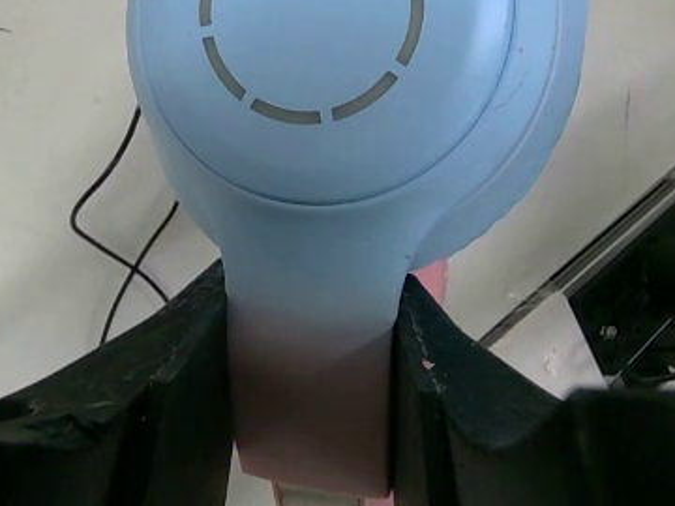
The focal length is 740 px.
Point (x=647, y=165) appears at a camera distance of sixty-three centimetres.
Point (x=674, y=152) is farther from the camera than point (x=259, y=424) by fifty-two centimetres.
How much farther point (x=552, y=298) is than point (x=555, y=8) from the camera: forty-four centimetres.
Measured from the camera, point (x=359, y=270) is eleven centimetres away.
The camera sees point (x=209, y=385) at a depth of twelve centimetres.
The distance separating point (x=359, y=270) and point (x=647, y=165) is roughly fifty-eight centimetres.
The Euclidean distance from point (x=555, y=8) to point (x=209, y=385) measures eight centimetres.
